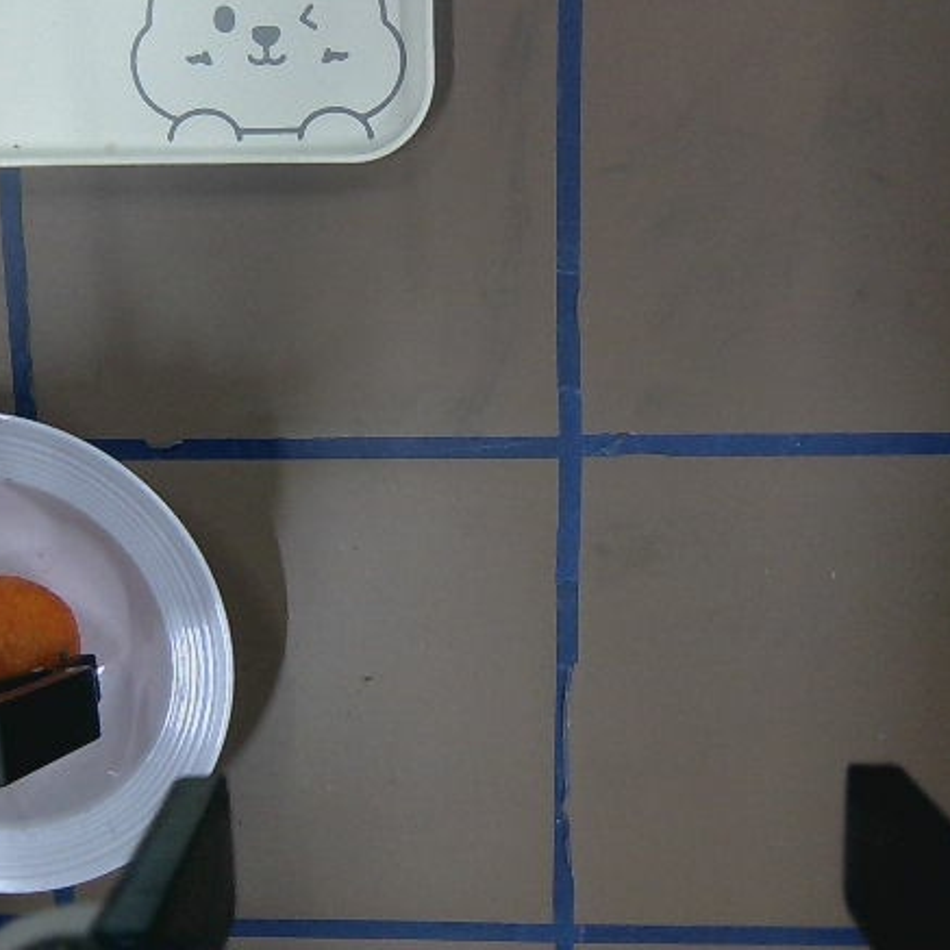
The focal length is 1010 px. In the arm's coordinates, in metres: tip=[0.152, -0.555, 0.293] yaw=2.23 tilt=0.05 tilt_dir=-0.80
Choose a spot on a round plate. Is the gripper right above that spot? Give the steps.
Round plate: at (20, 498)
Going straight down, the gripper lands at: (517, 492)
Offset right in the image ≈ -0.217 m
Offset up in the image ≈ 0.005 m
Image right, in the arm's axes = (cos(yaw), sin(yaw)) = (cos(2.23), sin(2.23)) = (-0.612, 0.790)
Image up, in the arm's axes = (-sin(yaw), cos(yaw)) = (-0.790, -0.612)
Move = offset right × image right + offset up × image up = -0.217 × (-0.612, 0.790) + 0.005 × (-0.790, -0.612) = (0.129, -0.174) m
New position = tip + move = (0.152, -0.555) + (0.129, -0.174) = (0.281, -0.729) m
Distance to move = √(0.129² + (-0.174)²) = 0.217 m
Lined up (within 0.02 m)? 0.217 ≥ 0.02, so no
